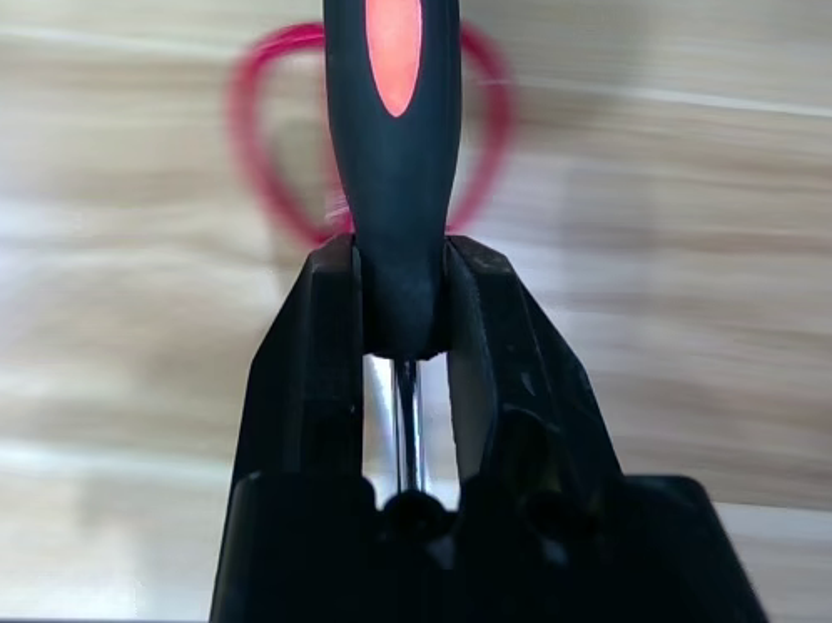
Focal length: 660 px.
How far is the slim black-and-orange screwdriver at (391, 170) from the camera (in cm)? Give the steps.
True size ≈ 2.0 cm
Opposite edges: (339, 173), (455, 168)
Size in pixels = √((455 - 339)² + (173 - 168)²) = 116 px
Depth = focal length · true size / size in pixels = 660 · 2.0 / 116 = 11.4 cm
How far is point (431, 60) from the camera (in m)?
0.109
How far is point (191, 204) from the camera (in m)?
0.226
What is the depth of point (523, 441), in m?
0.077
